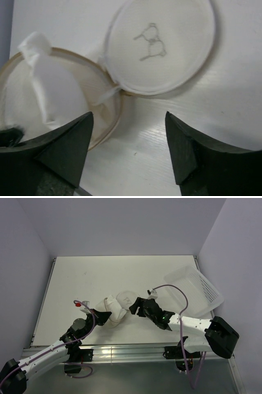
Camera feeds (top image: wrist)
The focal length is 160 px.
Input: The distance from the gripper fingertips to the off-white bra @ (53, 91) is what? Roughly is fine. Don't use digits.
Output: Nine centimetres
